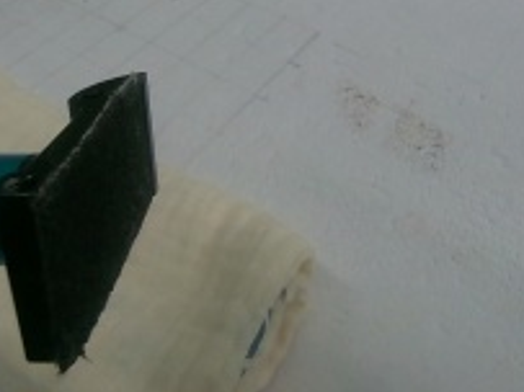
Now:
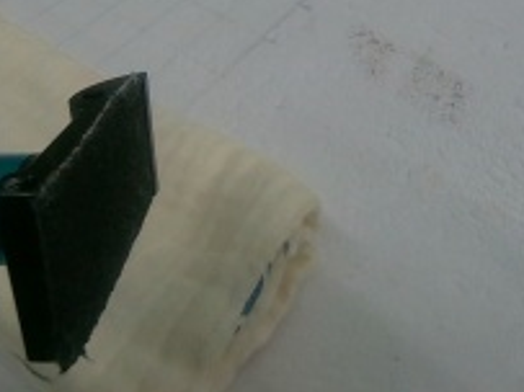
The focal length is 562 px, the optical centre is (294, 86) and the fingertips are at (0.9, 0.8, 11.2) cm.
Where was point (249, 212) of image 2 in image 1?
[249, 262]
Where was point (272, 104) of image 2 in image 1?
[266, 158]
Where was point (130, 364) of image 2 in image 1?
out of view
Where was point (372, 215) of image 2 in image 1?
[362, 261]
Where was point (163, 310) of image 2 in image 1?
[175, 357]
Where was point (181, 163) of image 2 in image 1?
[185, 218]
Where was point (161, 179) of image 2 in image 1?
[165, 231]
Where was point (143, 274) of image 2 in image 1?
[155, 324]
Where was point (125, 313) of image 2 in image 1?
[142, 361]
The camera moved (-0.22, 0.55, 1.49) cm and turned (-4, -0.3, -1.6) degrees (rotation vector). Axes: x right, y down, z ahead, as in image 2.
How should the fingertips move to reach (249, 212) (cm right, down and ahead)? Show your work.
Match in image 1: (249, 262)
Lens distortion: small
Without the rotation = (249, 262) rotated by (4, 0.3, 1.6) degrees = (249, 218)
Shift in y = 218 - 212 = 6 px, too small to triangulate
Depth ≈ 14.3 cm
Right of the camera = (x - centre x) · depth / focal length = (249 - 294) · 14.3 / 562 = -1.1 cm
Down from the camera = (y - centre y) · depth / focal length = (212 - 86) · 14.3 / 562 = 3.2 cm
From the fingertips = (right, down, depth) - fingertips = (-1.1, 3.2, 14.3) - (0.9, 0.8, 11.2) = (-2.0, 2.4, 3.1) cm
Between the fingers? no
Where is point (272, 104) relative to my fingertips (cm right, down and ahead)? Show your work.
Match in image 1: (266, 158)
Lens distortion: small
Without the rotation = (266, 158) rotated by (4, 0.3, 1.6) degrees = (268, 118)
Shift in y = 118 - 104 = 14 px
Pixels from centre = 118 - 86 = 32 px
Depth = (focal length · move down - pixels from centre · move ahead) / shift = (562 · 0.55 - 32 · 1.49) / 14 = (309.1 - 47.68) / 14 = 261.42 / 14 = 18.7 cm
Right of the camera = (x - centre x) · depth / focal length = (272 - 294) · 18.7 / 562 = -0.7 cm
Down from the camera = (y - centre y) · depth / focal length = (104 - 86) · 18.7 / 562 = 0.6 cm
From the fingertips = (right, down, depth) - fingertips = (-0.7, 0.6, 18.7) - (0.9, 0.8, 11.2) = (-1.6, -0.2, 7.5) cm
Between the fingers? no
